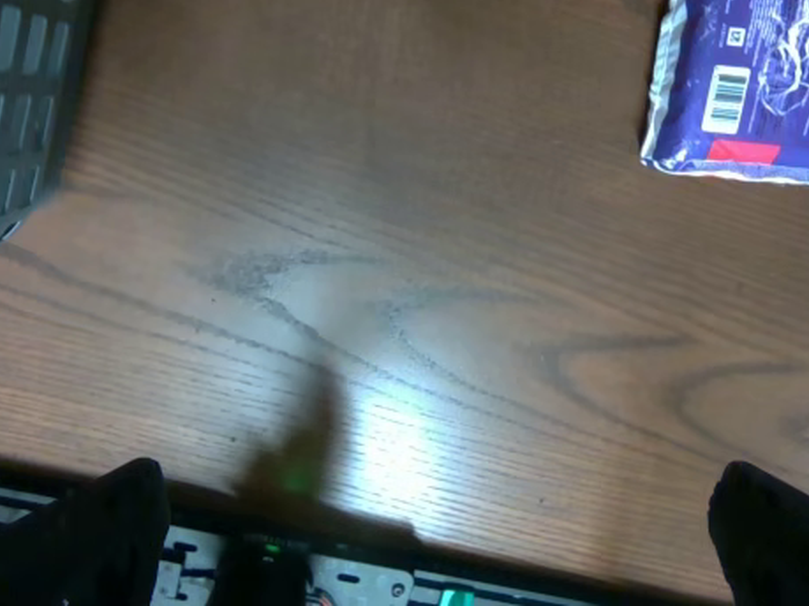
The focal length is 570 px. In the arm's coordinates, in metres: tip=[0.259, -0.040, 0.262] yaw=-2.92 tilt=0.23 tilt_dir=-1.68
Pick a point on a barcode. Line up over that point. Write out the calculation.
Barcode: pixel (732, 76)
Where the gripper would land: (401, 242)
Offset right in the picture ~ 0.168 m
Offset up in the picture ~ 0.096 m
Picture right, in the arm's axes = (cos(yaw), sin(yaw)) = (cos(-2.92), sin(-2.92)) = (-0.976, -0.220)
Picture up, in the arm's axes = (-sin(yaw), cos(yaw)) = (0.220, -0.976)
Move = offset right * picture right + offset up * picture up = 0.168 * (-0.976, -0.220) + 0.096 * (0.220, -0.976) = (-0.143, -0.131) m
New position = tip + move = (0.259, -0.040) + (-0.143, -0.131) = (0.116, -0.171) m
Length of the move = sqrt((-0.143)**2 + (-0.131)**2) = 0.194 m
Lined up already (within 0.02 m)? 0.194 >= 0.02, so no
